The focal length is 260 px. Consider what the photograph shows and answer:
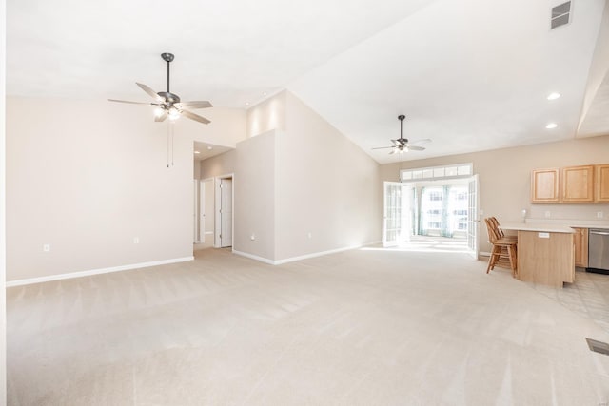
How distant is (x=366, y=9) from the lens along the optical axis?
315 centimetres

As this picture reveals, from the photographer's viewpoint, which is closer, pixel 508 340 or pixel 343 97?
pixel 508 340

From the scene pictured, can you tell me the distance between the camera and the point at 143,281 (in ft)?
14.1

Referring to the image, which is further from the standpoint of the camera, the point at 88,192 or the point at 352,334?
the point at 88,192

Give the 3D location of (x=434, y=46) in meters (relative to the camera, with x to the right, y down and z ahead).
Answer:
(1.88, -2.27, 3.80)

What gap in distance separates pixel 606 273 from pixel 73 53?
9.24 m

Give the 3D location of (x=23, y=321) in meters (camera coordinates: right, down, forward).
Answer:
(-3.05, 1.29, 2.85)

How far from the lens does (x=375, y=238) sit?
27.9ft

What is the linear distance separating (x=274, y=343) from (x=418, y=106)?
16.5 ft

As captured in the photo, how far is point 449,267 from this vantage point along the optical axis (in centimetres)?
533

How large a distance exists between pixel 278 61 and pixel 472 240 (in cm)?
618

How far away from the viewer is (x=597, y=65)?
11.0 feet

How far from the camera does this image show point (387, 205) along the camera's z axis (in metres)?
8.35

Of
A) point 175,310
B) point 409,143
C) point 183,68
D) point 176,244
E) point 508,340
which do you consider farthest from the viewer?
point 409,143

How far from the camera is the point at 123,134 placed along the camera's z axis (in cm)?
504

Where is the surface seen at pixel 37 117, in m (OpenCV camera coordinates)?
(-4.31, -1.38, 4.24)

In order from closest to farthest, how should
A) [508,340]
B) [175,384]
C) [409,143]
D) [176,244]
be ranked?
[175,384] < [508,340] < [176,244] < [409,143]

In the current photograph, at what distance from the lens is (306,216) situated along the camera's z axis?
243 inches

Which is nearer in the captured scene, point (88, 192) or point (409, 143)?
point (88, 192)

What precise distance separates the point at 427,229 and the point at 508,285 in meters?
6.90

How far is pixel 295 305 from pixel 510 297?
299 cm

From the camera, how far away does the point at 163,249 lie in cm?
554

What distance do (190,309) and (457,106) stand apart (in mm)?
5723
